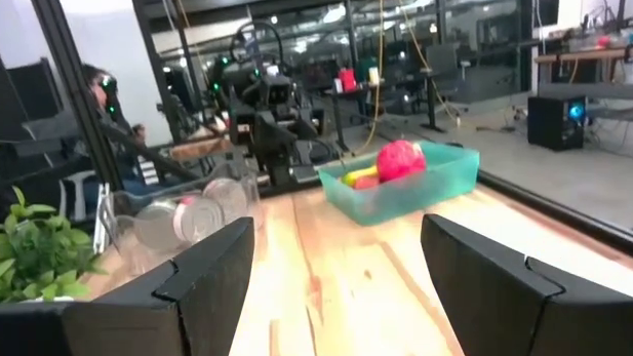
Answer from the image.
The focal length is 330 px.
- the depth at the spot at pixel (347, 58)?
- Roughly 485.1 cm.
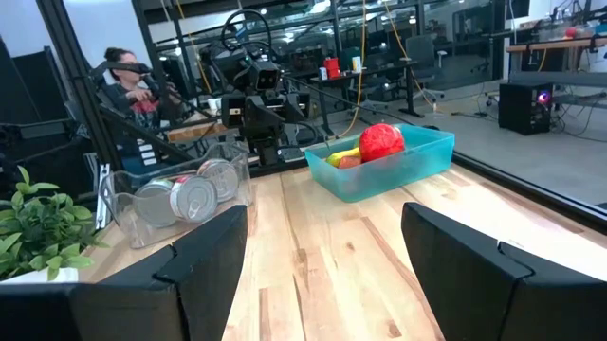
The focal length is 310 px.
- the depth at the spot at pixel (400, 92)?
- Roughly 503.2 cm.
